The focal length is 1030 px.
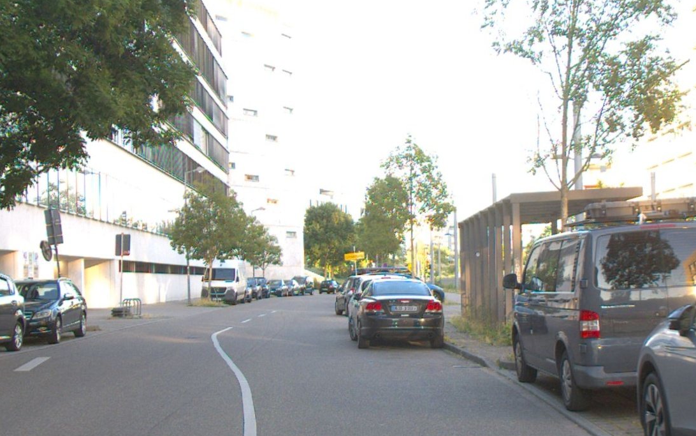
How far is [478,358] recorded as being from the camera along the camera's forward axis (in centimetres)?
1774

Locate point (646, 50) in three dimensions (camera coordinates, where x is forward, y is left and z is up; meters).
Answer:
(15.67, -4.55, 2.43)

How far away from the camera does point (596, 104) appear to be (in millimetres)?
15958

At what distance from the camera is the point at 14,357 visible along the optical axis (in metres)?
20.0

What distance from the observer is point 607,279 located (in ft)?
34.8

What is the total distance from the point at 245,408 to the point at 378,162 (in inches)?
1320

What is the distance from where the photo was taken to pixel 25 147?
66.9 ft

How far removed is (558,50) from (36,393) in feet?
30.3

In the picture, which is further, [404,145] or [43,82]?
[404,145]

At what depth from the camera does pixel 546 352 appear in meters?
12.4

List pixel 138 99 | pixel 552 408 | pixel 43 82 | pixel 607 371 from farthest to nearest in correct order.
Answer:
pixel 138 99 → pixel 43 82 → pixel 552 408 → pixel 607 371

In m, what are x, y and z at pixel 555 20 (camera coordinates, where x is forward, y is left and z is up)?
(15.39, -3.10, 2.80)

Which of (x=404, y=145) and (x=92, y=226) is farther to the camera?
(x=92, y=226)

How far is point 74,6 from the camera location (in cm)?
1426

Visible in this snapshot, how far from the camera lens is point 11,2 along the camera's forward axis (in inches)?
558

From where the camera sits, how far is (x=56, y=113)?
16.9 m

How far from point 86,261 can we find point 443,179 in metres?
19.3

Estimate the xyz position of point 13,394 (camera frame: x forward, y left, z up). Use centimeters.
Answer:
(1342, 435, -218)

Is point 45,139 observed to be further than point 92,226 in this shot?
No

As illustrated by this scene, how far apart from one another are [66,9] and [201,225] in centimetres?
4156

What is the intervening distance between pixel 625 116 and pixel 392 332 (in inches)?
246

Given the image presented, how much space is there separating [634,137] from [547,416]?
720cm

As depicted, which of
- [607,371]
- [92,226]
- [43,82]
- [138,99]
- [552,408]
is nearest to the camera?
[607,371]
